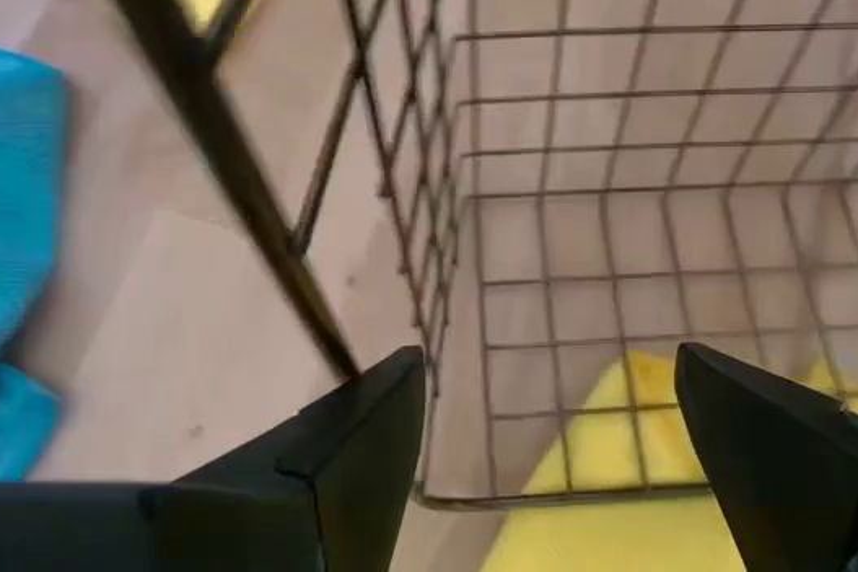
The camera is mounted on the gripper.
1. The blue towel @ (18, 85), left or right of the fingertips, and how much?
Left by 0.218 m.
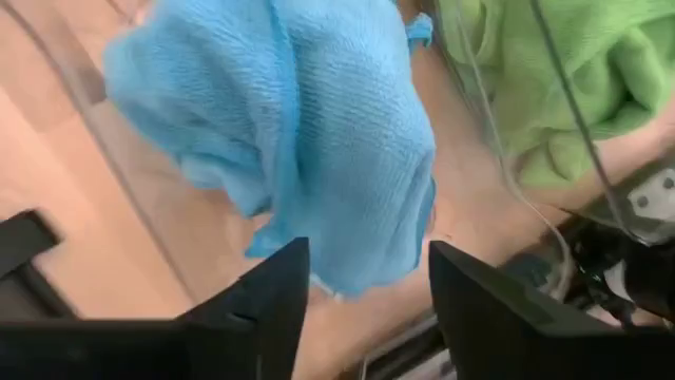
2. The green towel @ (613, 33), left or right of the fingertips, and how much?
Right by 0.134 m.
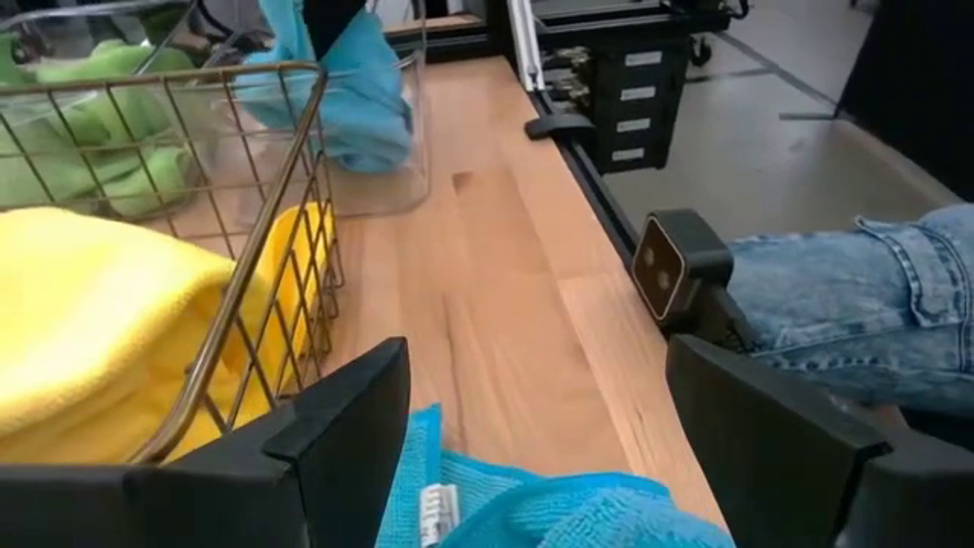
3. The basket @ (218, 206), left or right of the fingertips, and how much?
Left by 0.221 m.
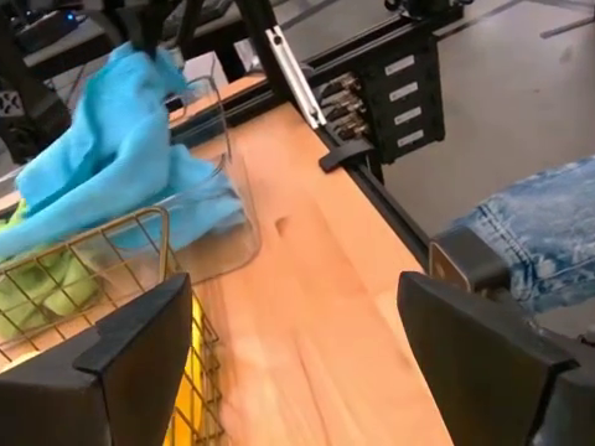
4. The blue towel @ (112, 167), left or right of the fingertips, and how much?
Left by 0.137 m.
